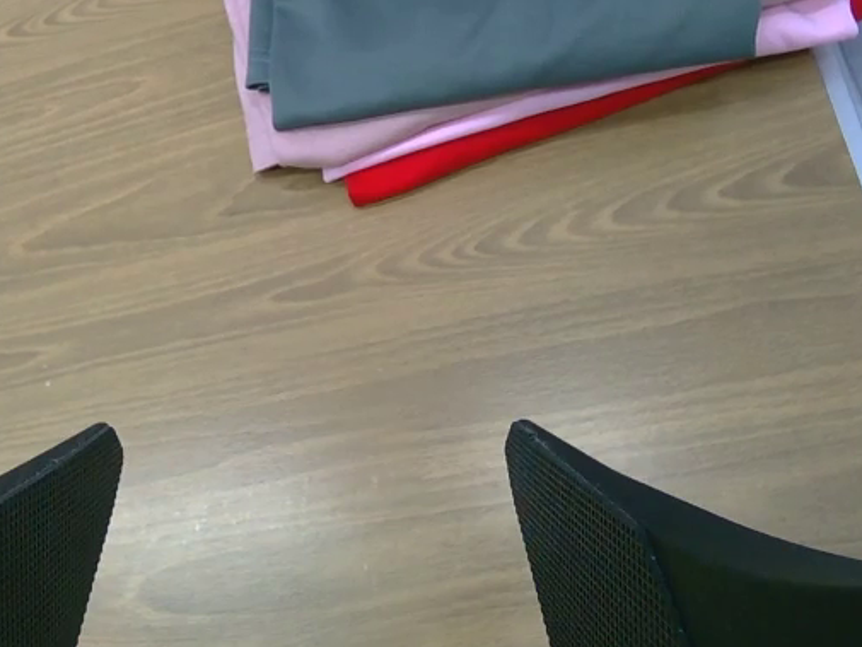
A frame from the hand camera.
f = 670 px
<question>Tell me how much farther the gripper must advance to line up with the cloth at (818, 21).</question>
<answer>Looks like 21.9 cm.</answer>
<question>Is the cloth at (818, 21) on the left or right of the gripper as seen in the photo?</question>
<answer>Pretty sure it's right.</answer>
